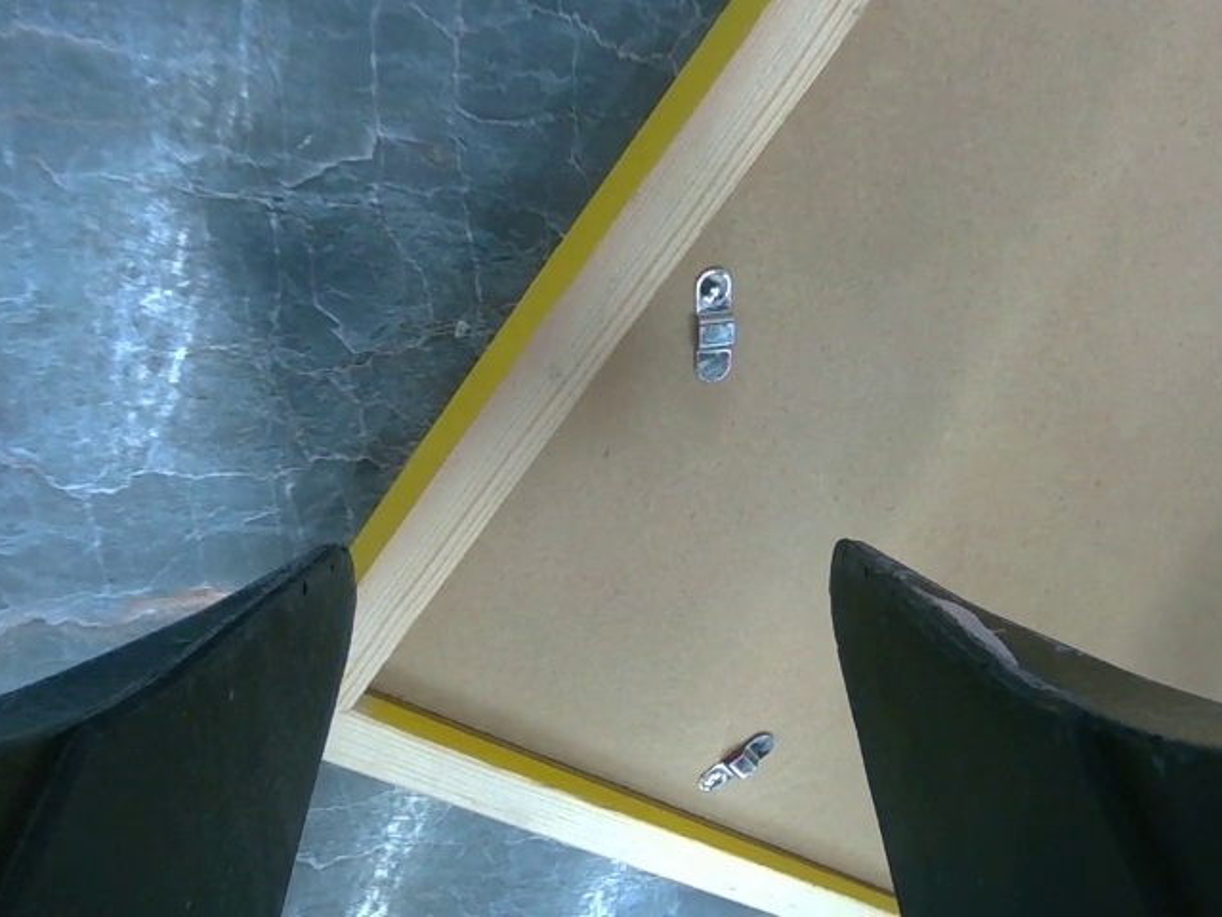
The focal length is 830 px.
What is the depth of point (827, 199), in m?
0.173
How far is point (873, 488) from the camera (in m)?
0.201
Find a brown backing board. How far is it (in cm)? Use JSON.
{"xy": [1049, 234], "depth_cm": 18.8}
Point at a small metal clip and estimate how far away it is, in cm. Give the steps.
Location: (739, 763)
Edges: (703, 790), (773, 740)
Size in pixels = √((773 - 703)² + (790 - 740)²) = 86 px
True size ≈ 2.4 cm
Depth = focal length × true size / size in pixels = 830 × 2.4 / 86 = 23.2 cm
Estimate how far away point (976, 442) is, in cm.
20.3
